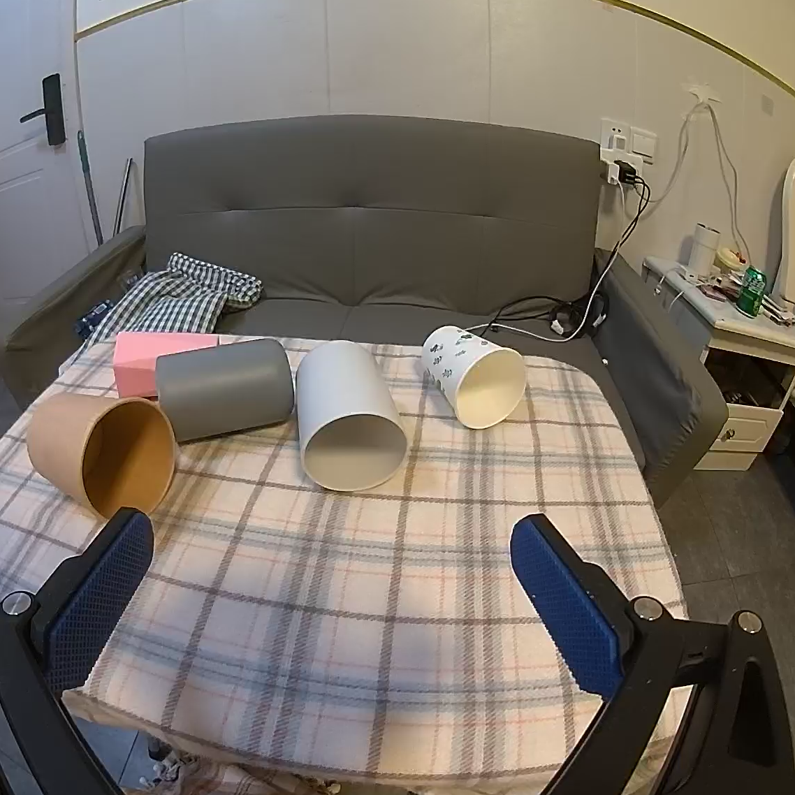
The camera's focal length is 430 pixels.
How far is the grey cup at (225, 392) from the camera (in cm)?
33.7
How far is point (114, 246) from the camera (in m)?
1.001
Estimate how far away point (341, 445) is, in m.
0.325
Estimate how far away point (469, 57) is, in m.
0.758
